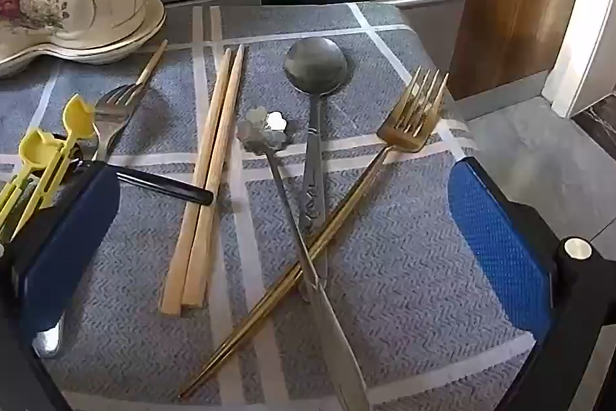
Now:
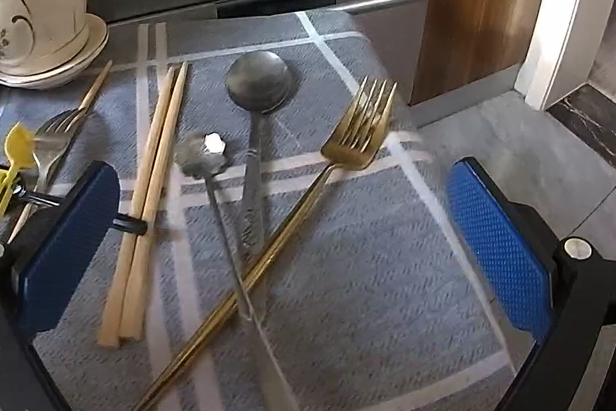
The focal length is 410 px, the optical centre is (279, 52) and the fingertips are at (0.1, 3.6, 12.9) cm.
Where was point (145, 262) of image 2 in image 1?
[209, 232]
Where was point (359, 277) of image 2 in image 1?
[414, 252]
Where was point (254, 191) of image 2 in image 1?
[315, 168]
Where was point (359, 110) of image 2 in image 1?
[412, 98]
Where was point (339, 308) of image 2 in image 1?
[396, 280]
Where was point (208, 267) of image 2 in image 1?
[271, 238]
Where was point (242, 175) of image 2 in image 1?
[303, 152]
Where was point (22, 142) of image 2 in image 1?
[81, 113]
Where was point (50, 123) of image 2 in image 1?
[109, 96]
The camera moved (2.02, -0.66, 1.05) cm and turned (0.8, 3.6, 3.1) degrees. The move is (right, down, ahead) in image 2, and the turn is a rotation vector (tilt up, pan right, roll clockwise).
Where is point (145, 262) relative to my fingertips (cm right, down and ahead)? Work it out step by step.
In image 1: (209, 232)
Lens distortion: too large to triangulate
Depth ≈ 15.3 cm
Right of the camera ≈ -5.7 cm
Down from the camera ≈ 9.0 cm
Offset = (right, down, depth) - fingertips = (-5.7, 9.0, 15.3) - (0.1, 3.6, 12.9) = (-5.8, 5.4, 2.4) cm
Between the fingers? no
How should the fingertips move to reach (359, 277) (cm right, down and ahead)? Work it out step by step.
In image 1: (414, 252)
Lens distortion: too large to triangulate
Depth ≈ 14.7 cm
Right of the camera ≈ 3.3 cm
Down from the camera ≈ 9.2 cm
Offset = (right, down, depth) - fingertips = (3.3, 9.2, 14.7) - (0.1, 3.6, 12.9) = (3.2, 5.6, 1.8) cm
Between the fingers? no
